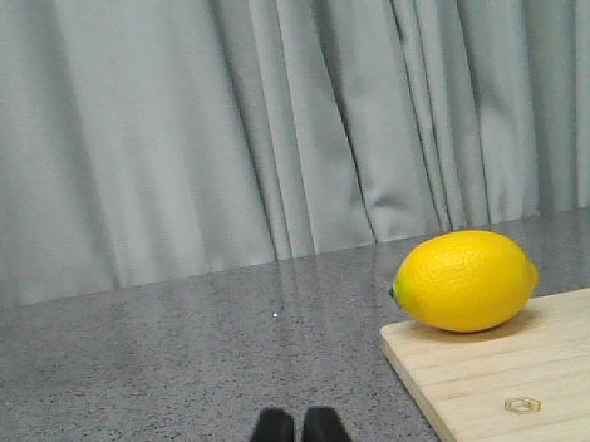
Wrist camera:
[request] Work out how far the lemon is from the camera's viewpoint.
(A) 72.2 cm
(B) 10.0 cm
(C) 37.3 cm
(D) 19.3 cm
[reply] (C) 37.3 cm
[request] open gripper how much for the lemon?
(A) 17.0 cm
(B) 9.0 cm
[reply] (B) 9.0 cm
